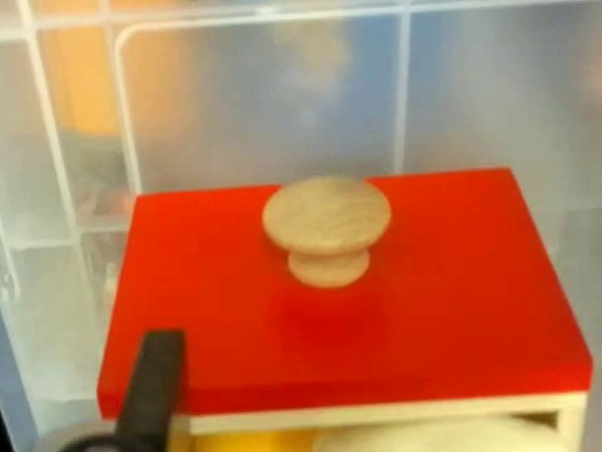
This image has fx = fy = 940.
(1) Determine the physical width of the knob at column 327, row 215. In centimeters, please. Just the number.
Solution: 3.0
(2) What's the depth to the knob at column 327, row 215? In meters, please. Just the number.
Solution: 0.236
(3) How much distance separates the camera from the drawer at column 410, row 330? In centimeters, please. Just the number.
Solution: 22.8
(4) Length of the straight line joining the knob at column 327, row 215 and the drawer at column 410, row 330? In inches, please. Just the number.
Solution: 1.4
